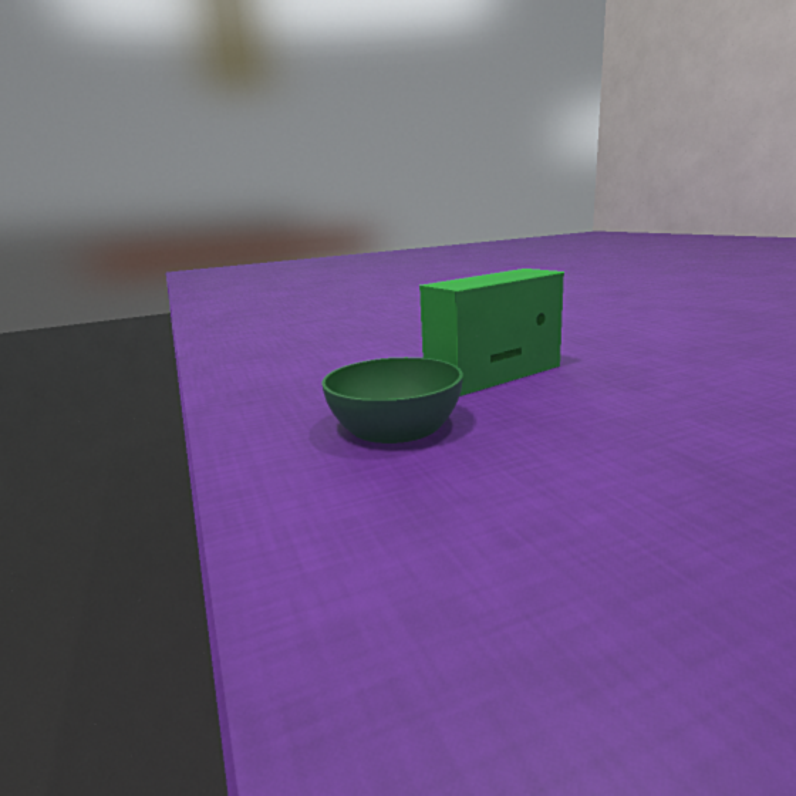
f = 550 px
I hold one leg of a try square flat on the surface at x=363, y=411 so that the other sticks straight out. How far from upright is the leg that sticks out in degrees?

79

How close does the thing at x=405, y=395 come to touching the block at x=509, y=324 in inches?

0.6

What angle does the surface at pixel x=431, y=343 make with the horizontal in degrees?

90

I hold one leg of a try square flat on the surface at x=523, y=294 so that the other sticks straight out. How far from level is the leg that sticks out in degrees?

0

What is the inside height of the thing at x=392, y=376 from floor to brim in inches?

0.8

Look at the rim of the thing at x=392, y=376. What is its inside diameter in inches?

2.6

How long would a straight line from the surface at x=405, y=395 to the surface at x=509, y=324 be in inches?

3.0

